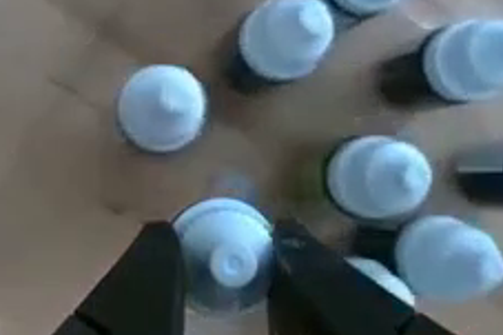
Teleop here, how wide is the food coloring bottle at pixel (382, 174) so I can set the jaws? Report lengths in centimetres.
Something like 2.3cm.
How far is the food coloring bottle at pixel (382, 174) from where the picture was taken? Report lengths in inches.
6.1in.
